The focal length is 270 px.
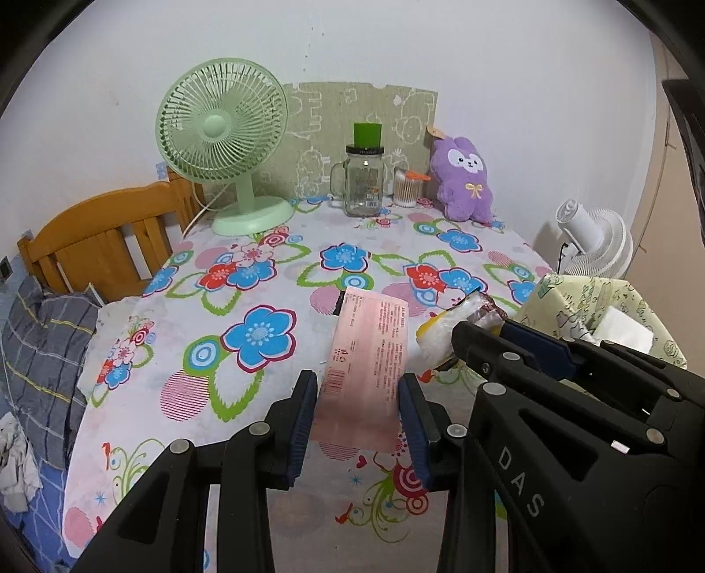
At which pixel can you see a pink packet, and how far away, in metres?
(361, 375), 0.123 metres

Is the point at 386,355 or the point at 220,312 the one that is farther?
the point at 220,312

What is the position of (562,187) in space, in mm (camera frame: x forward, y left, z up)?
(627, -673, 393)

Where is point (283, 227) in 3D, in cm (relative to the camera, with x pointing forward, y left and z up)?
(47.8, 13.4, 15.1)

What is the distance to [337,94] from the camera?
17.80 inches

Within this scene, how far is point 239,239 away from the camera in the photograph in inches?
17.34

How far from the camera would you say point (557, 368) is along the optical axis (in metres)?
0.09

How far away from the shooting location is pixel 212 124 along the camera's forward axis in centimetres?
27.8

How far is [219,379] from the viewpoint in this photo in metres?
0.23

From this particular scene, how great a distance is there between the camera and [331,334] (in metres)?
0.28

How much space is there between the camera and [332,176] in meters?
0.58

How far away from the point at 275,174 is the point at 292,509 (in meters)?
0.62

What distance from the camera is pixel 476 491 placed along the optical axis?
4.7 centimetres

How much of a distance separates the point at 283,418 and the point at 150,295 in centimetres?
37.3

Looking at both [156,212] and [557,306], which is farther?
[156,212]

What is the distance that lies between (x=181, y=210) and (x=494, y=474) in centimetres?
70.6

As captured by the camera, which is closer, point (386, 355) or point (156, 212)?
point (386, 355)

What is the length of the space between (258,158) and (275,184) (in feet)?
0.72
